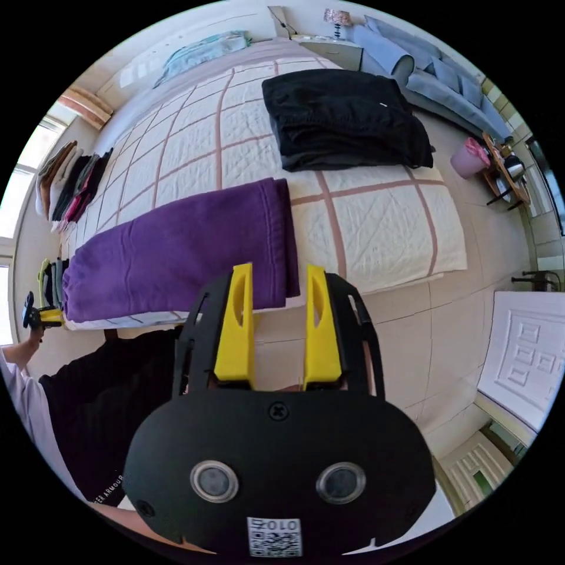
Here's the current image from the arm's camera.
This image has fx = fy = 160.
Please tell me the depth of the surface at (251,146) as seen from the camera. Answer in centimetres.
26.6 cm
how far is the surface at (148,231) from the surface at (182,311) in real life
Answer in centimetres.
17.9 cm
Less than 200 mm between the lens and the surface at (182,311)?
no
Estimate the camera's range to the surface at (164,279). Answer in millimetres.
268 mm
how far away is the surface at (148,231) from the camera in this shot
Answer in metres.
0.256 m
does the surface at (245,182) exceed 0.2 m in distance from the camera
yes
